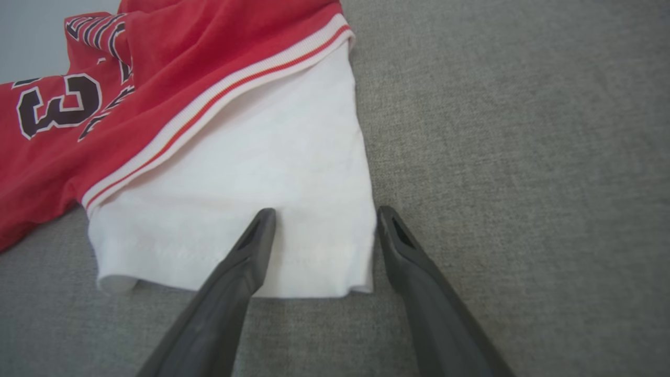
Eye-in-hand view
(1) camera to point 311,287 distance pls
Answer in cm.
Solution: 8.1 cm.
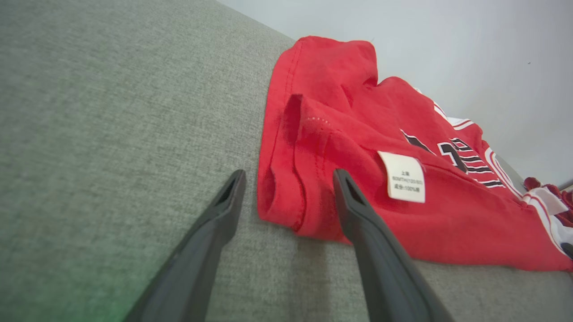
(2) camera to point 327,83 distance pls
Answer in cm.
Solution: 16.1 cm.
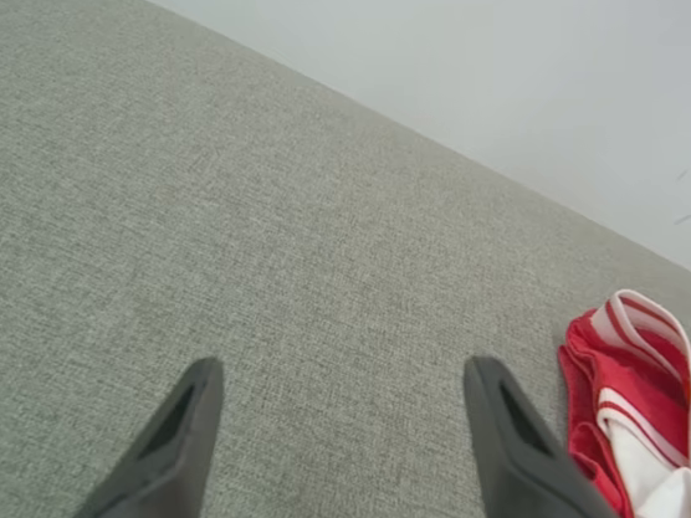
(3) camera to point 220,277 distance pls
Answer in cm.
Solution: 19.9 cm.
